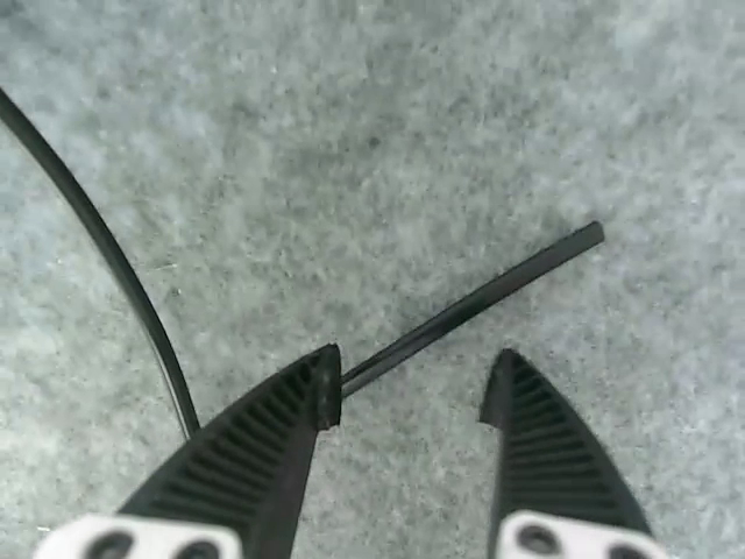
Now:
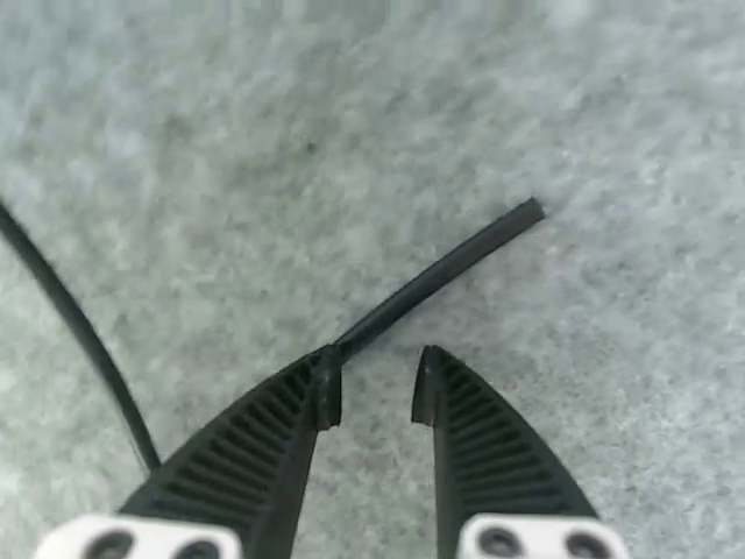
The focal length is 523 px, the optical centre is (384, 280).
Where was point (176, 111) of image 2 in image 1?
[244, 95]
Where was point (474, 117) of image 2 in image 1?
[534, 124]
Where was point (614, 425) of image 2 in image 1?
[638, 427]
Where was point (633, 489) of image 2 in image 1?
[649, 488]
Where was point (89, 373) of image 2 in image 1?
[136, 342]
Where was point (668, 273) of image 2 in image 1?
[704, 287]
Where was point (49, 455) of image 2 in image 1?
[89, 419]
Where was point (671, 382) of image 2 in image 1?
[696, 390]
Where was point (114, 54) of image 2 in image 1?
[188, 34]
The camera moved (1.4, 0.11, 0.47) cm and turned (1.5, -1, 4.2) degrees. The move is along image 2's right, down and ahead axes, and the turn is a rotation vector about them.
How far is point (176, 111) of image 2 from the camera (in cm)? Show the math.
In image 1: (244, 95)
Lens distortion: small
Without the rotation = (244, 95) rotated by (-1.5, 1, -4.2) degrees = (242, 121)
Disparity in x = 242 - 176 = 66 px
Pixels from centre = 242 - 384 = -142 px
Depth = (focal length × move right - pixels from centre × move ahead) / disparity = (523 × 1.4 - (-142) × 0.47) / 66 = (732.2 - (-66.74)) / 66 = 798.94 / 66 = 12.1 cm
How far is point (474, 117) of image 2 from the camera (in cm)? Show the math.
In image 1: (534, 124)
Lens distortion: small
Without the rotation = (534, 124) rotated by (-1.5, 1, -4.2) degrees = (531, 127)
Disparity in x = 531 - 474 = 57 px
Pixels from centre = 531 - 384 = 147 px
Depth = (focal length × move right - pixels from centre × move ahead) / disparity = (523 × 1.4 - 147 × 0.47) / 57 = (732.2 - 69.09) / 57 = 663.11 / 57 = 11.6 cm
